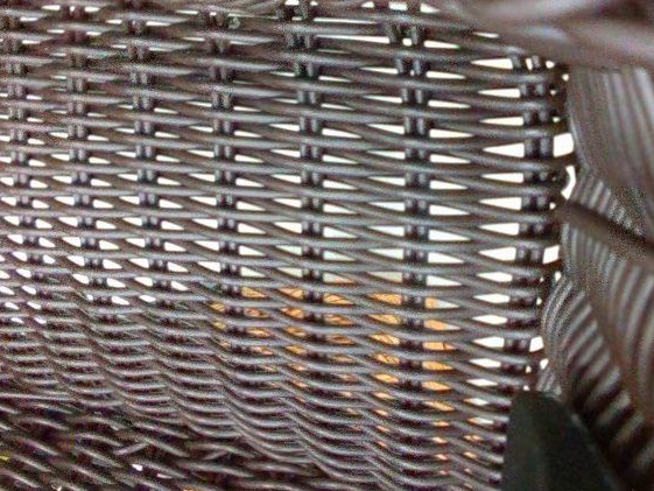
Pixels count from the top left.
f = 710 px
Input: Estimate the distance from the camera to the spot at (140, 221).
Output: Approx. 21.3 centimetres.
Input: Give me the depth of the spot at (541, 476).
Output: Approx. 9.7 centimetres.
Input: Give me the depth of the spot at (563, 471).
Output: Approx. 9.8 centimetres.
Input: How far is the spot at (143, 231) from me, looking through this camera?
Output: Approx. 21.5 centimetres.
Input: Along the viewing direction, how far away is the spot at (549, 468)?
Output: Approx. 9.9 centimetres.
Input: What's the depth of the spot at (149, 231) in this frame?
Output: Approx. 21.5 centimetres.
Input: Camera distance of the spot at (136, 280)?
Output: Approx. 22.0 centimetres.
